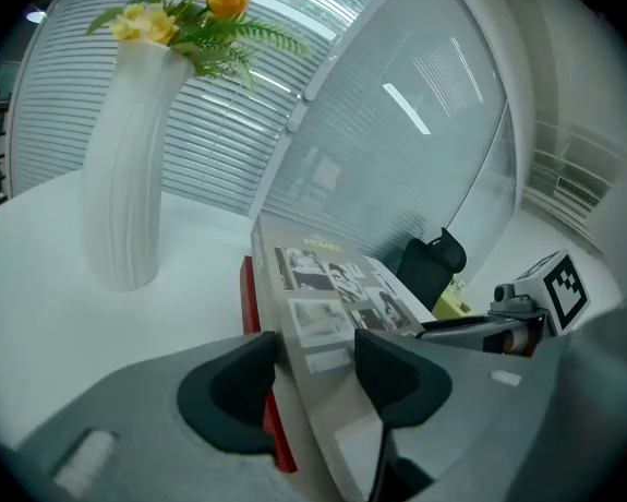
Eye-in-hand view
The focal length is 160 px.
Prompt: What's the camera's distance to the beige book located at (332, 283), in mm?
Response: 134 mm

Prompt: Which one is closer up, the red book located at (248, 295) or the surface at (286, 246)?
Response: the surface at (286, 246)

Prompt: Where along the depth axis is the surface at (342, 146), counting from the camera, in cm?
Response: 46.3 cm

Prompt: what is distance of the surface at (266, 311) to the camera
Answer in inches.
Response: 4.4 in

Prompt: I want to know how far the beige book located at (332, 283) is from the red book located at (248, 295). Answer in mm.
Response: 115 mm

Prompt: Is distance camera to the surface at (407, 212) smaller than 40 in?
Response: yes

